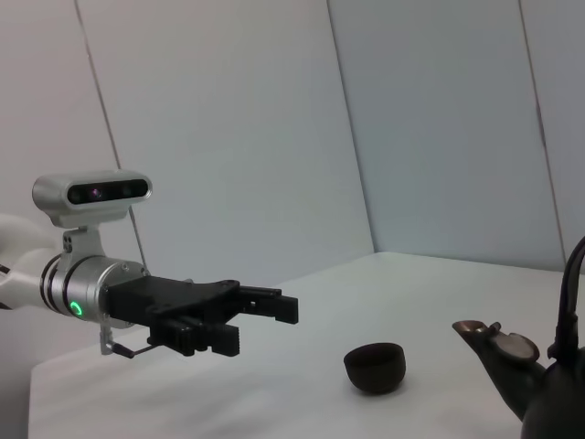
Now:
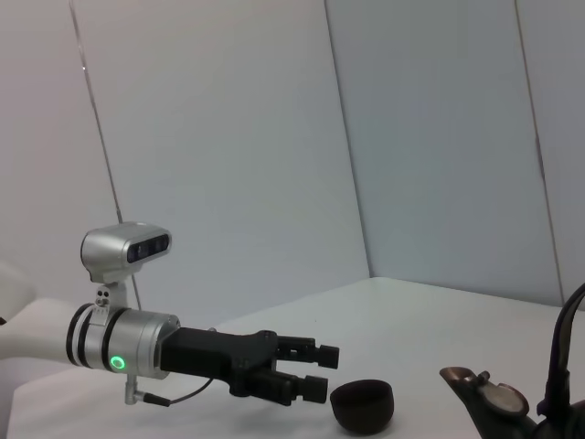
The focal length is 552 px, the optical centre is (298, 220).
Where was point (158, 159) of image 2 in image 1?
[164, 140]
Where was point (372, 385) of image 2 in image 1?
[385, 347]
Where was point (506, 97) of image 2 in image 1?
[508, 67]
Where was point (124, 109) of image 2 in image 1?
[129, 90]
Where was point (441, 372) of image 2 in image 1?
[454, 326]
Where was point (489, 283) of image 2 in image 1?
[493, 253]
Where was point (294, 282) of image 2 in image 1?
[301, 258]
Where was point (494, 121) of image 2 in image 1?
[496, 91]
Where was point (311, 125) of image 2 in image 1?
[313, 103]
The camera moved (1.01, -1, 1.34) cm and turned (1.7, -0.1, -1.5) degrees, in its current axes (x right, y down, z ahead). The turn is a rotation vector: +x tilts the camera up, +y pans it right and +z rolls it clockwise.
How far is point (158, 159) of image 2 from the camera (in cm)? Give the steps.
Same point in image 1: (164, 140)
Lens distortion: small
With the camera's turn undone = (164, 140) rotated by (-1.7, 0.1, 1.5) degrees = (167, 153)
Parallax in x = 167 - 158 = 9 px, too small to triangulate
Depth ≈ 81.5 cm
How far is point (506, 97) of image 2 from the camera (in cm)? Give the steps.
Same point in image 1: (508, 67)
Lens distortion: small
With the camera's turn undone = (508, 67) rotated by (-1.7, 0.1, 1.5) degrees = (511, 90)
Parallax in y = 90 - 97 = -7 px, too small to triangulate
Depth ≈ 66.2 cm
